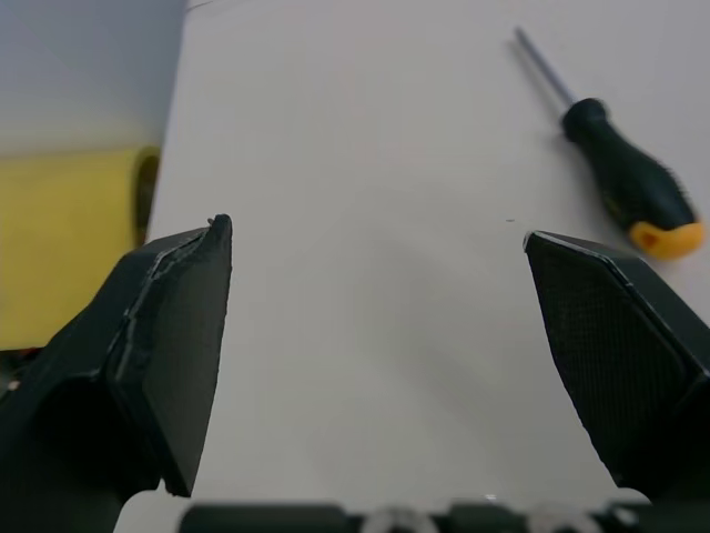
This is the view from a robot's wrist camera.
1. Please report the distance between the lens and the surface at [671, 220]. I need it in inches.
Approximately 6.8 inches.
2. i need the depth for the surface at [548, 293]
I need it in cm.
Approximately 9.0 centimeters.
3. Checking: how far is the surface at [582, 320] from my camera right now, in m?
Approximately 0.076 meters.
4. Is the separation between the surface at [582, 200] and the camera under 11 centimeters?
Nope.
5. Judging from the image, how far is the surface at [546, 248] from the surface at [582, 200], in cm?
Approximately 12.7 centimeters.
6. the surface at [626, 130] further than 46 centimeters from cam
Nope.
